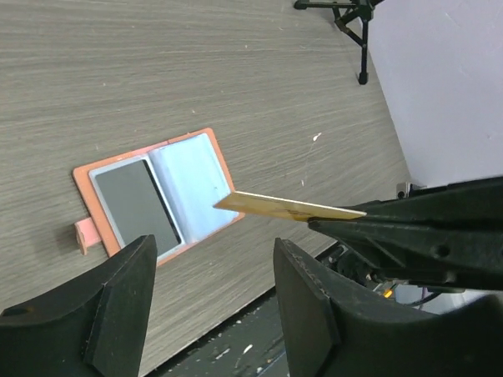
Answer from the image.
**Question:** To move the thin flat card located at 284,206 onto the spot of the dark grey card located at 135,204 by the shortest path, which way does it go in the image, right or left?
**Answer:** left

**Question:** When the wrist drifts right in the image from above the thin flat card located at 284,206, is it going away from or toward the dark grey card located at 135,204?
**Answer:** away from

